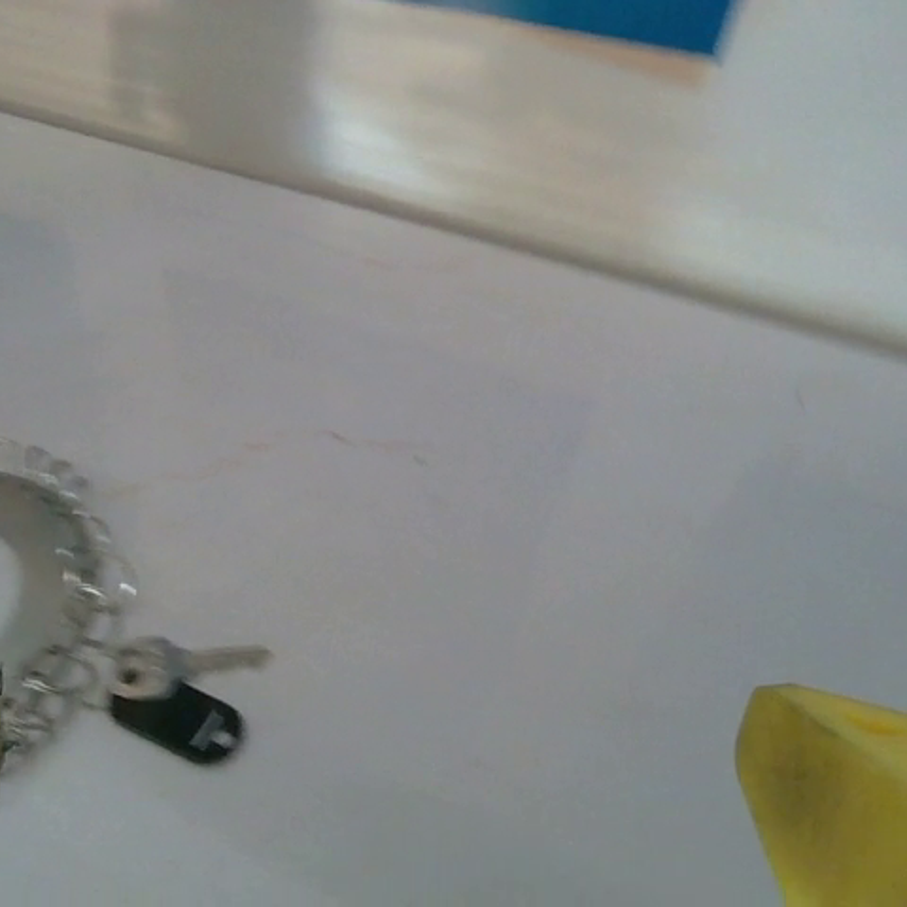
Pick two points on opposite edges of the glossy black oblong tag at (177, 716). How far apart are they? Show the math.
Actual size ≈ 3.6 cm
Edge pixels: (143, 699), (239, 748)
Apparent size = √((239 − 143)² + (748 − 699)²) = 108 px
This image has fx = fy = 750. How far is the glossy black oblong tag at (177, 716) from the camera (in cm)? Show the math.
Distance from the camera = focal length × actual size ÷ apparent size = 750 × 3.6 ÷ 108 = 25.0 cm
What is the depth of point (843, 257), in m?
0.45
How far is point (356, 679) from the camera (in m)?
0.26
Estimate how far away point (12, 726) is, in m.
0.24
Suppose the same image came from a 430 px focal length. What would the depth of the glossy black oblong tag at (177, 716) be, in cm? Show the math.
Distance from the camera = focal length × actual size ÷ apparent size = 430 × 3.6 ÷ 108 = 14.3 cm
